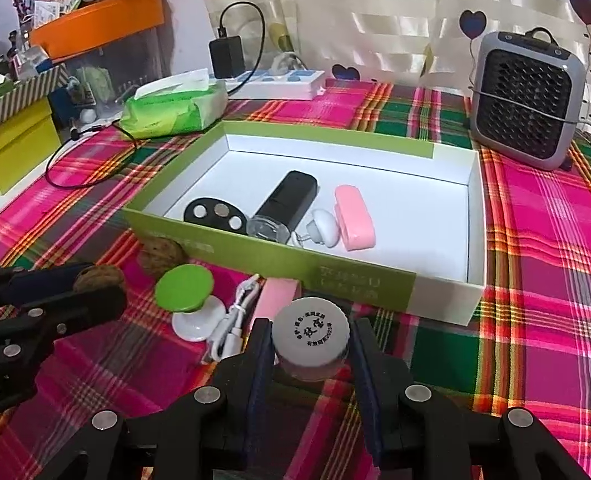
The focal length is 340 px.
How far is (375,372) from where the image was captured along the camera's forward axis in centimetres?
8.7

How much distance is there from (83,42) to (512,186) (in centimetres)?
63.8

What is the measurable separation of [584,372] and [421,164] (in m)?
0.207

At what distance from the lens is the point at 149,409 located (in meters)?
0.153

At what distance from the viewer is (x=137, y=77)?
55.9 cm

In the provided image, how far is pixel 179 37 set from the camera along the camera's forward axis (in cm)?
57.9

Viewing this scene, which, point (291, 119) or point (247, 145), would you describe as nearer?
point (247, 145)

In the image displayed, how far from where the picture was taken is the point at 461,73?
0.432m

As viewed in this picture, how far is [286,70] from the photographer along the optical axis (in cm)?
48.2

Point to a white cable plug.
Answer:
(229, 331)

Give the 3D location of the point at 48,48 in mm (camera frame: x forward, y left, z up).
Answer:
(442, 470, 361)

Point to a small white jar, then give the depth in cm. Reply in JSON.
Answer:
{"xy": [310, 339], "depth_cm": 11.0}

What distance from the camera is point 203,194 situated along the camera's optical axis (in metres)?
0.291

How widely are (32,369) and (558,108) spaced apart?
0.411m

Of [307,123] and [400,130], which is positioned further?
[307,123]

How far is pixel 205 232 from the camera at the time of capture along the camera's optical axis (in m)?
0.203

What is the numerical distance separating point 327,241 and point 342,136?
0.117 metres

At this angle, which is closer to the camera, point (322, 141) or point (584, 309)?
point (584, 309)

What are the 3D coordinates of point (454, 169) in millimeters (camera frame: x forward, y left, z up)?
(262, -133, 59)
